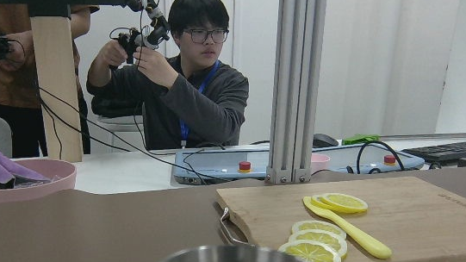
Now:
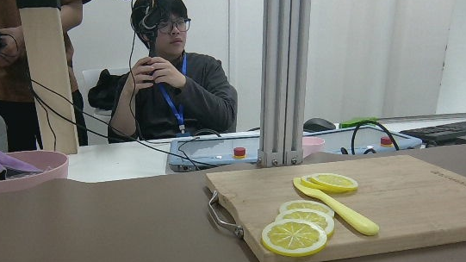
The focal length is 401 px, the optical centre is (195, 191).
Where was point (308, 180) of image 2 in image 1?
[318, 200]
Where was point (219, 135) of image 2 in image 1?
[223, 148]
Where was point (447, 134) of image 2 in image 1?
[449, 155]
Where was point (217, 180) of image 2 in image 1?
[228, 196]
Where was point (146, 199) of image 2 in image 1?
[156, 213]
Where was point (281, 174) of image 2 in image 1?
[290, 192]
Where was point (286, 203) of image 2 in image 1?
[298, 223]
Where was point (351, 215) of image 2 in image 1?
[364, 238]
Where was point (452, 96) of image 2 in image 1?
[452, 115]
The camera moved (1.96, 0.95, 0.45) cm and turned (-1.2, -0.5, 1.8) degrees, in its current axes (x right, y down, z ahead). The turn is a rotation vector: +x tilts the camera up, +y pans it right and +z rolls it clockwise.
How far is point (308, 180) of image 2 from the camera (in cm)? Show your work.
Match in image 1: (318, 200)
Lens distortion: small
Corrected for the turn = (318, 200) rotated by (1.2, 0.5, -1.8) degrees = (322, 188)
Disparity in x = 322 - 308 = 14 px
Pixels from centre = 322 - 195 = 127 px
Depth = (focal length * move right - pixels from centre * move ahead) / disparity = (401 * 1.96 - 127 * 0.45) / 14 = (785.96 - 57.15) / 14 = 728.81 / 14 = 52.1 cm
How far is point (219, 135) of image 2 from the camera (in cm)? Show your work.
Match in image 1: (223, 148)
Lens distortion: small
Corrected for the turn = (223, 148) rotated by (1.2, 0.5, -1.8) degrees = (225, 139)
Disparity in x = 225 - 219 = 6 px, too small to triangulate
Depth by eye: about 120.6 cm
